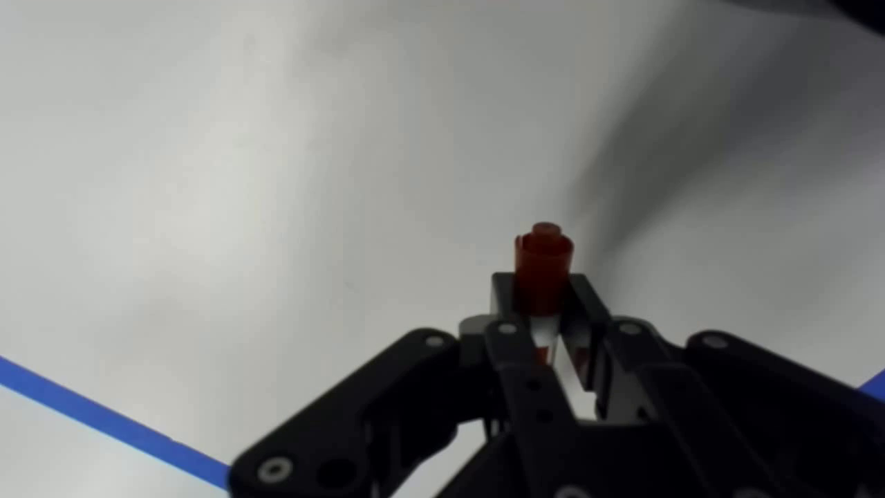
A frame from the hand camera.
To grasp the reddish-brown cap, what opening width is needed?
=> 17 millimetres
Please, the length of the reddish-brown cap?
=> 29 millimetres
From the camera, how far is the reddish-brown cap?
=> 159 millimetres
